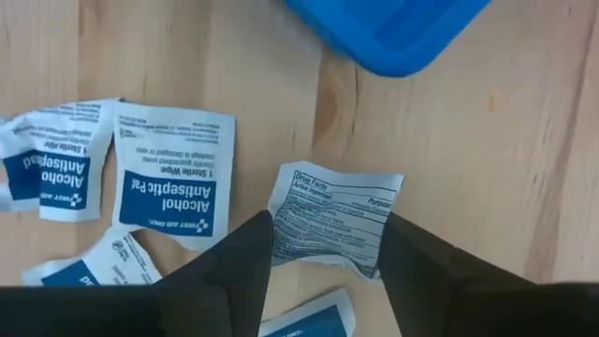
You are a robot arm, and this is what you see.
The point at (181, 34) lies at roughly 4 inches from the camera.
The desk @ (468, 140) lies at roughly 4 inches from the camera.
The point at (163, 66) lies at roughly 4 inches from the camera.
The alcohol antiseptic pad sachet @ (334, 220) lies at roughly 4 inches from the camera.
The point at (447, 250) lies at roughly 3 inches from the camera.
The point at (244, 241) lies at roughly 3 inches from the camera.
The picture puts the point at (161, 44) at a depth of 4 inches.
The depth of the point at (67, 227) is 5 inches.
